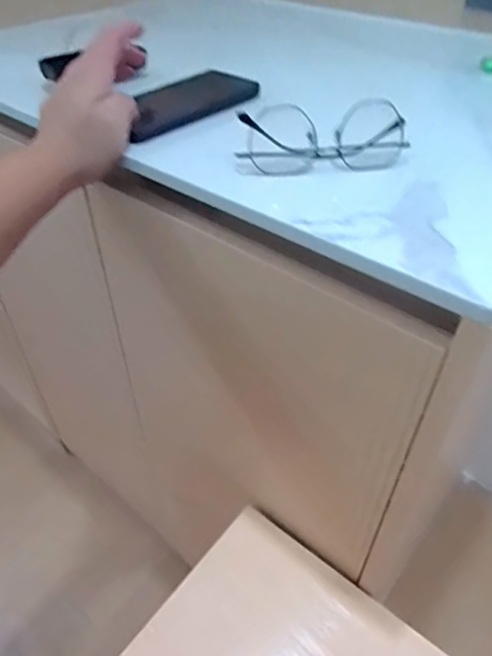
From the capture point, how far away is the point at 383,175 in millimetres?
386

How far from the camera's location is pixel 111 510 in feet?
3.820

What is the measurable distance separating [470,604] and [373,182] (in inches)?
39.03

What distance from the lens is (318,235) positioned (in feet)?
1.067

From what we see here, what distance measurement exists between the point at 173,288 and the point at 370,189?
412 millimetres

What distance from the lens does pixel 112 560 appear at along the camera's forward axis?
1108 millimetres

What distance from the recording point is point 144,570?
1097mm

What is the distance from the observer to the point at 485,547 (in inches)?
41.91

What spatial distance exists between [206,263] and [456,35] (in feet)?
1.427

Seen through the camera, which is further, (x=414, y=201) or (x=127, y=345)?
(x=127, y=345)

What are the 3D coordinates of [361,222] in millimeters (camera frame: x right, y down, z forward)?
(78, -71, 336)

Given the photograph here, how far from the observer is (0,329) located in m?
1.108

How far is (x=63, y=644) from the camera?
950 millimetres

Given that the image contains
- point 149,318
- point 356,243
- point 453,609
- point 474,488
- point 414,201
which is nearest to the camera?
point 356,243

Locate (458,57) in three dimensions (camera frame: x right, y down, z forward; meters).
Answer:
(0.248, -0.315, 0.584)

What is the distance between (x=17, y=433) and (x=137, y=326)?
2.059 feet

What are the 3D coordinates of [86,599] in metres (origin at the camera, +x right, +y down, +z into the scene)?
(-0.337, 0.573, 1.057)

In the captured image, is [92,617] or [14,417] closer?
[92,617]

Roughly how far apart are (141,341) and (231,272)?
173 mm

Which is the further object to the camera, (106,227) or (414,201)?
(106,227)

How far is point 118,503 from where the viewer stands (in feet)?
3.867

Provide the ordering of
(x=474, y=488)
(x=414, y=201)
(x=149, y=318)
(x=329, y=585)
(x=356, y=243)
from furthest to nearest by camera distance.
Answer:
(x=474, y=488) > (x=149, y=318) > (x=329, y=585) > (x=414, y=201) > (x=356, y=243)

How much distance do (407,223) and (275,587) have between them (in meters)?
0.434
